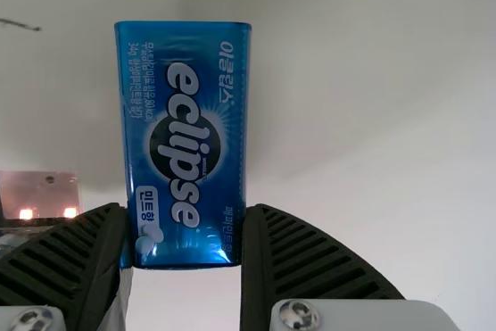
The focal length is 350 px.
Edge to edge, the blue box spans 37 mm.
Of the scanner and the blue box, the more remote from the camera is the scanner.
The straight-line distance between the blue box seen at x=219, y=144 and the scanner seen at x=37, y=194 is 83 mm.
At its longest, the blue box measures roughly 77 mm.
